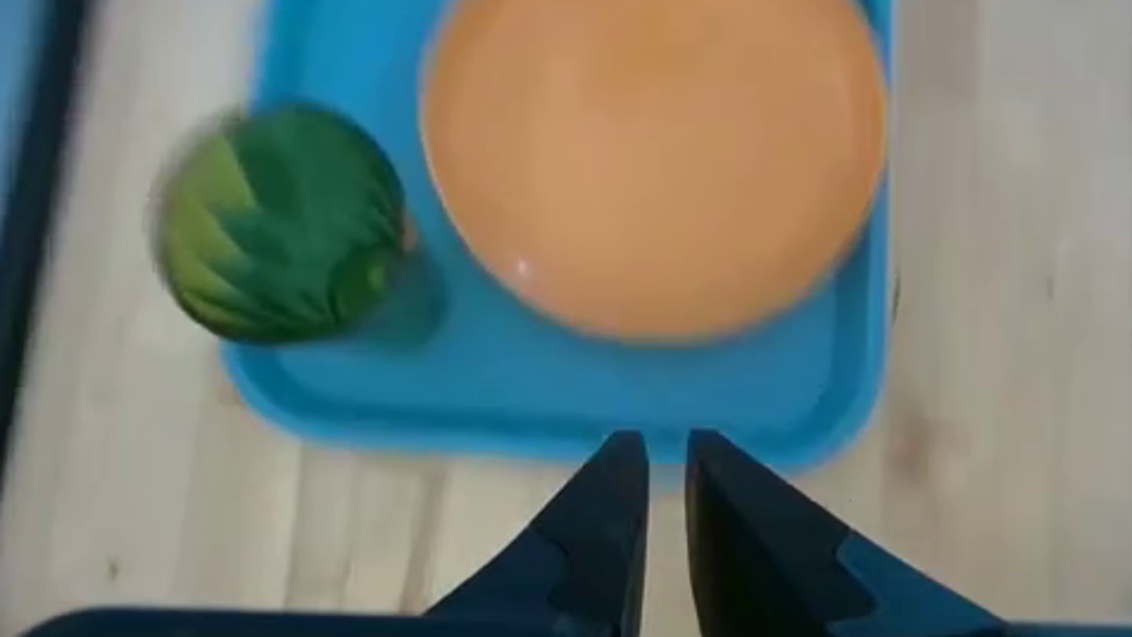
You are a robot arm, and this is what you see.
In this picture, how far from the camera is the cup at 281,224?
Measured from the camera, the cup at 281,224 is 28.8 centimeters away.
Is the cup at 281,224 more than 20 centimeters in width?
No
